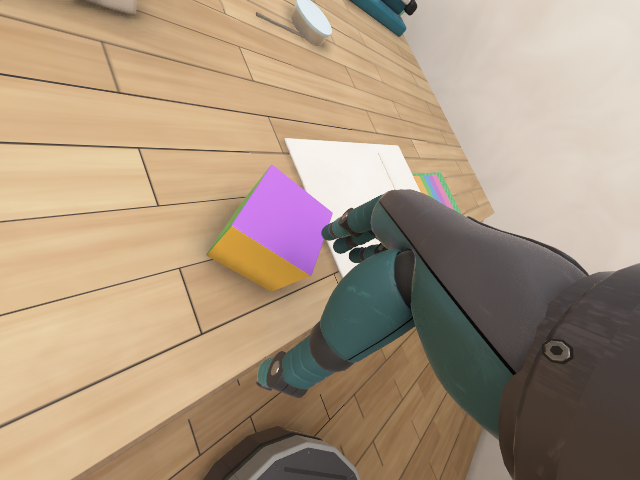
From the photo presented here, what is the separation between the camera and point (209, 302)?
0.936ft

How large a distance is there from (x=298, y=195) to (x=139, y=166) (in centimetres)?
19.5

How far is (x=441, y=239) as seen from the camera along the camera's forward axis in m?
0.072

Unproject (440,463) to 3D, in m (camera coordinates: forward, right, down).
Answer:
(1.423, 0.716, 1.329)

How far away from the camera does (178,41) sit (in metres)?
0.388

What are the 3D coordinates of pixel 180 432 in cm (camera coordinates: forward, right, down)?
(78.8, -45.9, 63.4)

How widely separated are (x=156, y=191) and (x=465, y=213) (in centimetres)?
100.6

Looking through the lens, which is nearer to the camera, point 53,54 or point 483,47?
point 53,54

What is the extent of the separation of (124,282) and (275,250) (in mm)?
157

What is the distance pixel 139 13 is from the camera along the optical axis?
36.2cm

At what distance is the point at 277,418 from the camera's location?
0.977 metres

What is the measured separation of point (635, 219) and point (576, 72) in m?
0.778

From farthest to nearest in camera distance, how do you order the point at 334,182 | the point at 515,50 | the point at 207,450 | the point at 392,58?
1. the point at 515,50
2. the point at 392,58
3. the point at 207,450
4. the point at 334,182

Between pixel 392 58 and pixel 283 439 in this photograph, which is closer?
pixel 283 439

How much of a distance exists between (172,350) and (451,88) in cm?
201.0

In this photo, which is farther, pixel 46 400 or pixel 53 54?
pixel 53 54

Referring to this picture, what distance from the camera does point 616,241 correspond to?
1218mm

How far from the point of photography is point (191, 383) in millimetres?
249

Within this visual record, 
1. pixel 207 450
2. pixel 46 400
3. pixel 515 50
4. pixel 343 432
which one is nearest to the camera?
pixel 46 400

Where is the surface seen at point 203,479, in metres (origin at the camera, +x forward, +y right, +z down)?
(0.754, -0.367, 0.755)

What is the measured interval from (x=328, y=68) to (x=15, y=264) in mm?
735

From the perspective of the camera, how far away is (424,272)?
0.069 metres

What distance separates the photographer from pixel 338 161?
522mm
